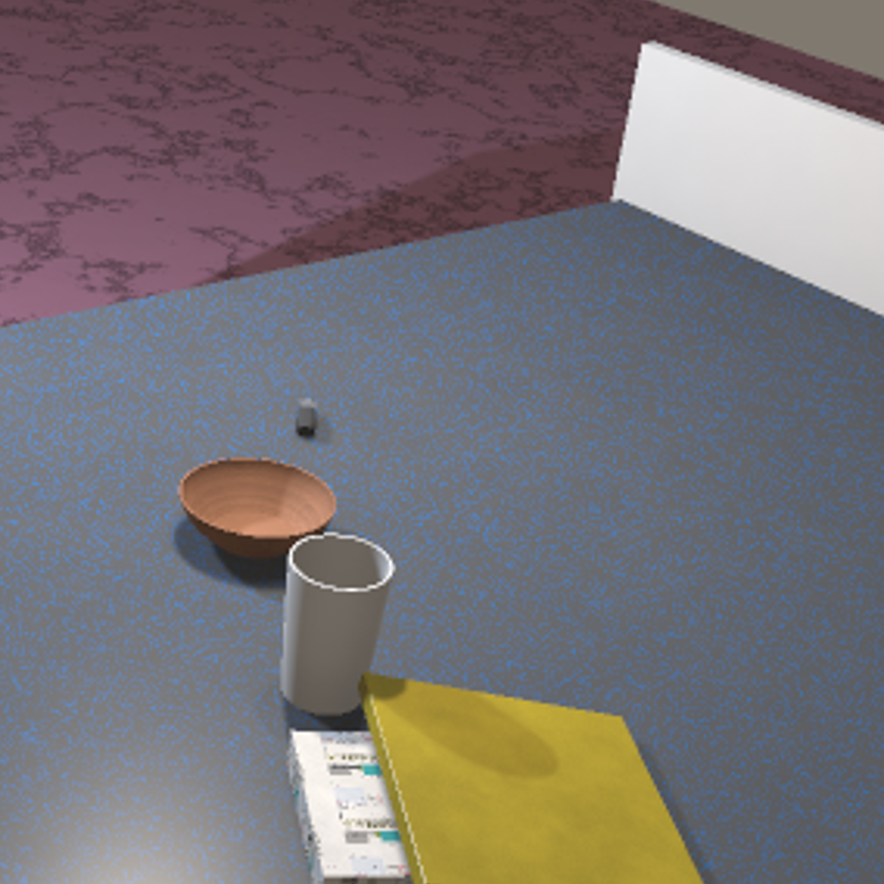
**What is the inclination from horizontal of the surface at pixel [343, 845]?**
0°

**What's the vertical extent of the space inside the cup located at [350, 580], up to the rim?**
8.4 centimetres

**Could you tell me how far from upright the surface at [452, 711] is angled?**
80°

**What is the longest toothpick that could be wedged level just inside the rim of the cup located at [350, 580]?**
5.7 centimetres

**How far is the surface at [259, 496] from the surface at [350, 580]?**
19.4 centimetres

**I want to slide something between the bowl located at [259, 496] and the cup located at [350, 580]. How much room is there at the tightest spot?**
9.4 centimetres

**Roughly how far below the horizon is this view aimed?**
27°

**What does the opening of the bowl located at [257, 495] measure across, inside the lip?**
10.2 centimetres

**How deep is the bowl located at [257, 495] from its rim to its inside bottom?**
2.9 centimetres

